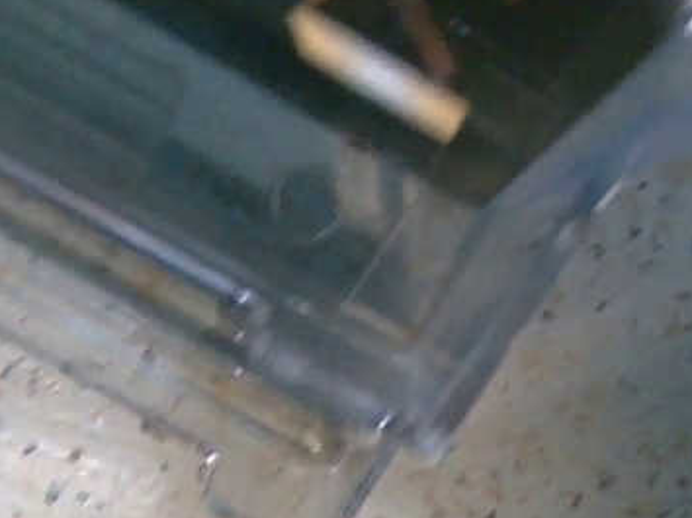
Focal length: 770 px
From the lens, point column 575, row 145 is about 9.5 cm away.
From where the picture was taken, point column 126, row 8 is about 10.1 cm away.
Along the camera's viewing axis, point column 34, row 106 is 10.5 cm out.
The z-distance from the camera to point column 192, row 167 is 10.2 cm.
